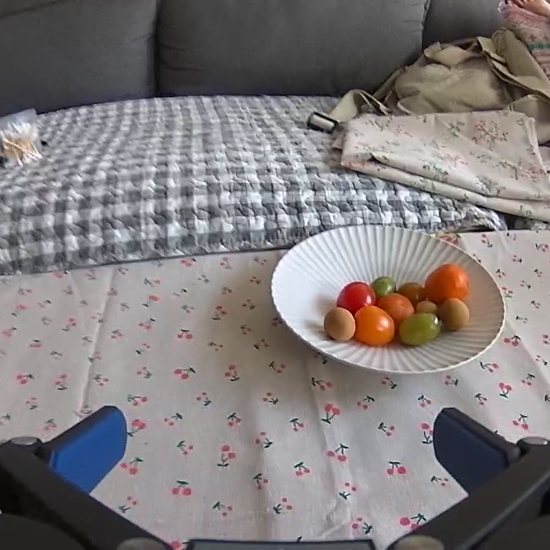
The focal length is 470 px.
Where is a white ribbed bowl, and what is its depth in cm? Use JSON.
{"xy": [469, 343], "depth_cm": 37.6}
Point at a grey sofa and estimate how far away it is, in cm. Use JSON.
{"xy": [286, 0], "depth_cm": 84.6}
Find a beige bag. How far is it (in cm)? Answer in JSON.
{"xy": [464, 76], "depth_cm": 75.6}
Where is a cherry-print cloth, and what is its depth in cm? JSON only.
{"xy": [221, 413], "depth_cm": 36.5}
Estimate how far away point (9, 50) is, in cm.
83.0
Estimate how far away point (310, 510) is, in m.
0.296
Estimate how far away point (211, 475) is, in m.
0.322
